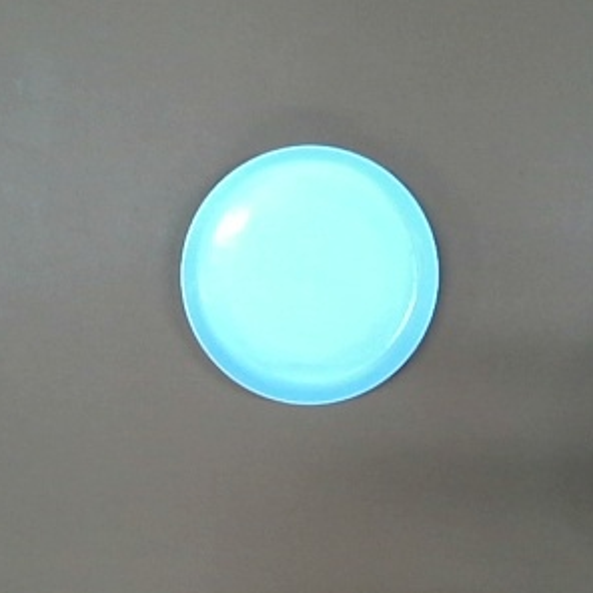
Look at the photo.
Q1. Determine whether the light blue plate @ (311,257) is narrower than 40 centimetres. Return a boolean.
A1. true

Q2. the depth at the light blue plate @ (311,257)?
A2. 57.3 centimetres

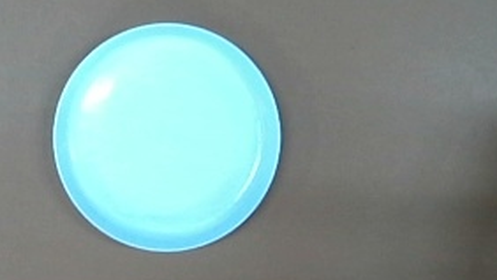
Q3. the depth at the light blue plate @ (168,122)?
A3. 57.2 centimetres

